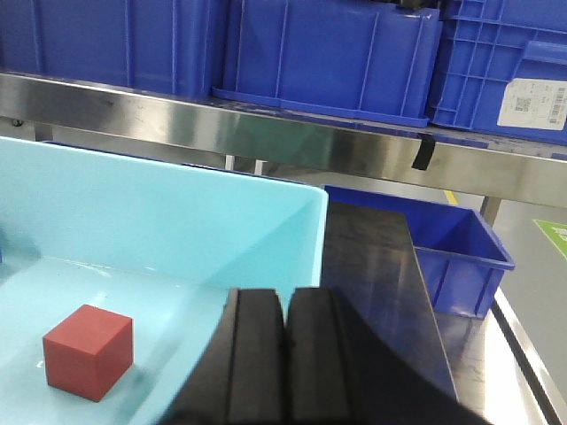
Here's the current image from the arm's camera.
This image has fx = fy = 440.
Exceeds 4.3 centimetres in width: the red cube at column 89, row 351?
yes

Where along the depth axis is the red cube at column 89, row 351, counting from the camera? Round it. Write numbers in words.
twenty-three centimetres

